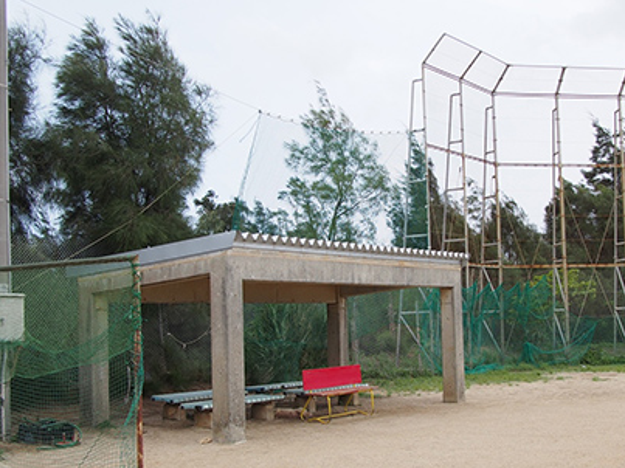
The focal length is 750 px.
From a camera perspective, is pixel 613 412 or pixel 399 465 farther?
pixel 613 412

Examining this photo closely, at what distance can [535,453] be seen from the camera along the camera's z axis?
8492mm

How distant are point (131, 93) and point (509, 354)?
12873 millimetres

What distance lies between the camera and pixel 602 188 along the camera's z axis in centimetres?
3494

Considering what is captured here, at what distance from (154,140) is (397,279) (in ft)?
27.4

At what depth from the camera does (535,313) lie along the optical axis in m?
22.5

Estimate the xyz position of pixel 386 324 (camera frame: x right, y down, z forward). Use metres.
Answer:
(2.10, 2.55, 20.88)

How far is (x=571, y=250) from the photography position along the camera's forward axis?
31.2m

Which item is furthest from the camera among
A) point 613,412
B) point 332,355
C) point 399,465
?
point 332,355

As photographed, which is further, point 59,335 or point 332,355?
point 332,355

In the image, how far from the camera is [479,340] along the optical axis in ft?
70.1

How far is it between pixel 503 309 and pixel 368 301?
14.5 feet

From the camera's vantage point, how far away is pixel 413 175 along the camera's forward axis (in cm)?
2362

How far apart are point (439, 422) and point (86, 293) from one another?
21.4 ft

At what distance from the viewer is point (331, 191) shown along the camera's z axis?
21.4 metres

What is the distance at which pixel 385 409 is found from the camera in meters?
13.6

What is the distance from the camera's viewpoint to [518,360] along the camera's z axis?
21994 mm

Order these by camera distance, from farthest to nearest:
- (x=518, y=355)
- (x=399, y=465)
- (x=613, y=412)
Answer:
1. (x=518, y=355)
2. (x=613, y=412)
3. (x=399, y=465)

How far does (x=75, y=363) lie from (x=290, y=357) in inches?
381

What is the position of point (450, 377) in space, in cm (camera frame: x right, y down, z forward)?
(262, 273, 1400)

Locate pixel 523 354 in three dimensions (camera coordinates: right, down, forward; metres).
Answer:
(6.35, 3.62, 22.07)

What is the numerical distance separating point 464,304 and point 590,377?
4.04 metres

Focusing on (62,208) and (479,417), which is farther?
(62,208)
